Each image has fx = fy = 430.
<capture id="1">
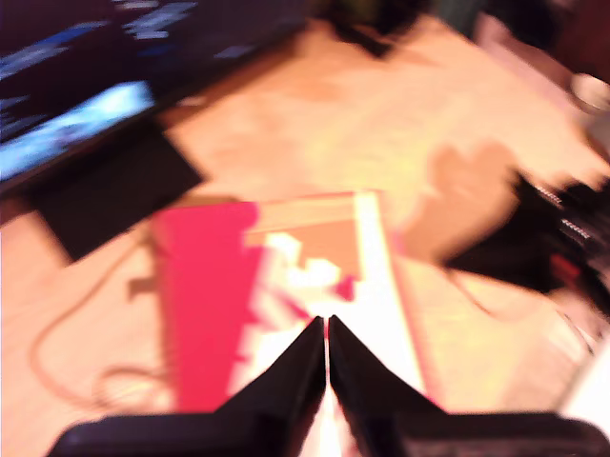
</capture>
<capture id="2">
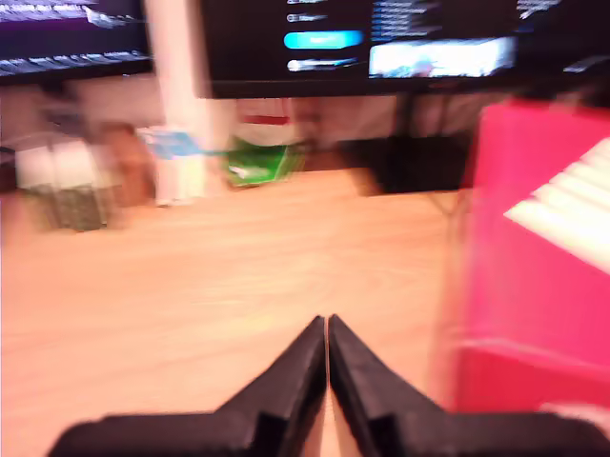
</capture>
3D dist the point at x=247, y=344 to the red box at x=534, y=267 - 19.2 centimeters
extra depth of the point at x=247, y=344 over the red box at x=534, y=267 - 11.3 centimeters
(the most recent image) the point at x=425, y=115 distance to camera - 66.7 centimeters
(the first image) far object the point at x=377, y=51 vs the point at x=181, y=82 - the point at x=377, y=51
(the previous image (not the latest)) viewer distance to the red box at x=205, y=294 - 38.1 centimeters
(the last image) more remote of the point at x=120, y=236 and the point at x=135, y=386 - the point at x=120, y=236
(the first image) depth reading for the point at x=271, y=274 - 38.4 centimeters
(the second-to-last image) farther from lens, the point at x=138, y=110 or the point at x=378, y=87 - the point at x=378, y=87
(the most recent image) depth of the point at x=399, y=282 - 36.8 centimeters
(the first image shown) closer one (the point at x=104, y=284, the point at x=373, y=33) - the point at x=104, y=284
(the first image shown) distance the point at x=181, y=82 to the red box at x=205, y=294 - 19.5 centimeters
